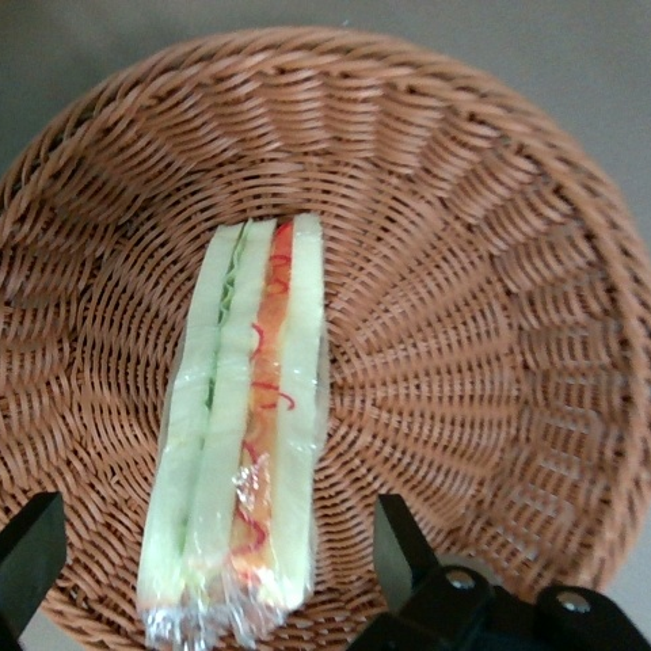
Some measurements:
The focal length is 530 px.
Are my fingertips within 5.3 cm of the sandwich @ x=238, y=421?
yes

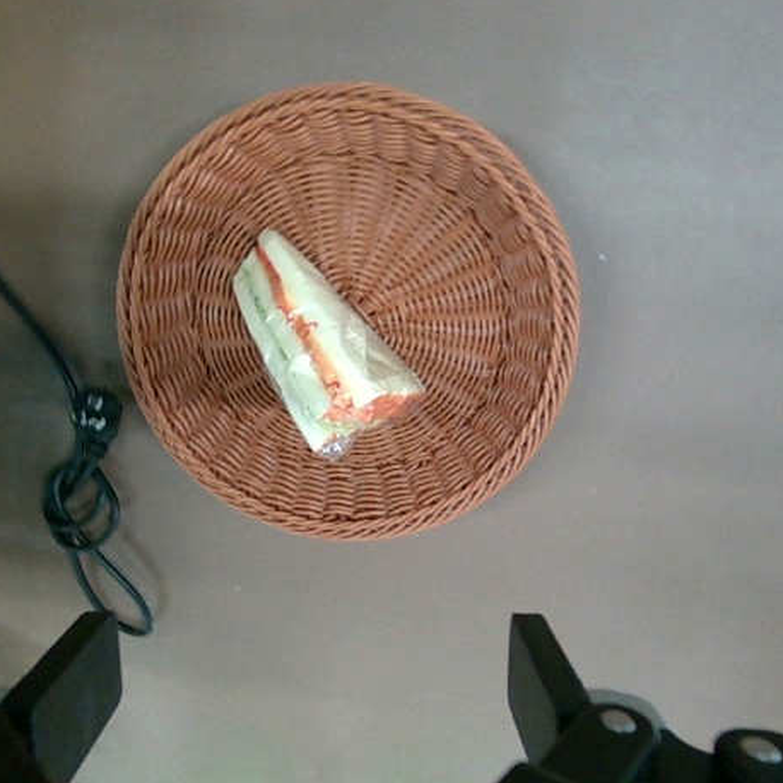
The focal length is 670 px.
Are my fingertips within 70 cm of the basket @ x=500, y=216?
yes

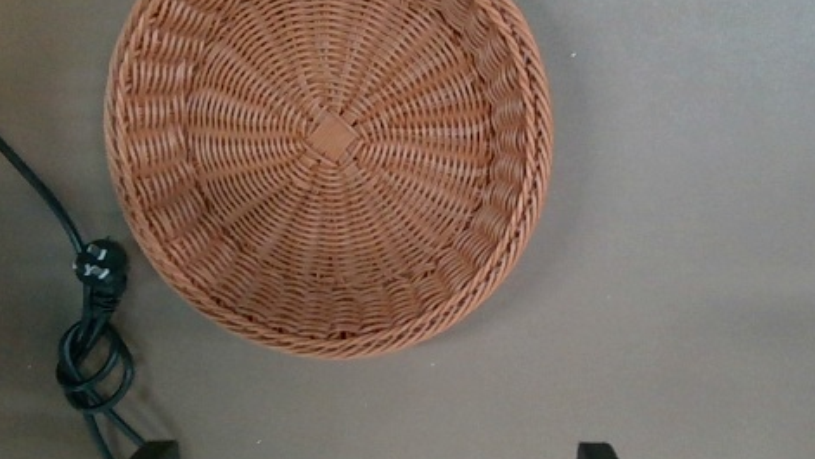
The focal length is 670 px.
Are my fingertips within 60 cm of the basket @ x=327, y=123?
yes

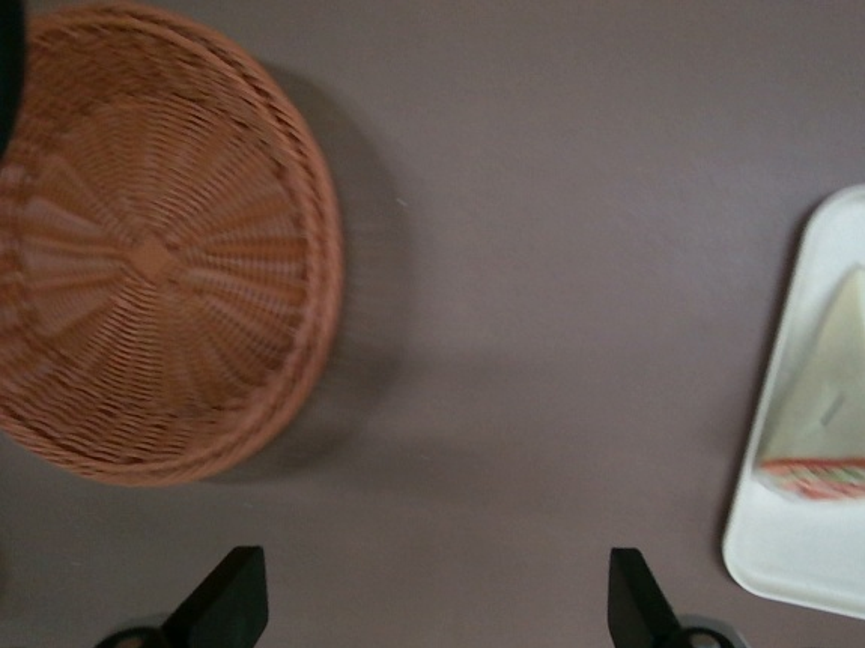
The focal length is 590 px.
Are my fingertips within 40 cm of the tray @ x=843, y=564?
yes

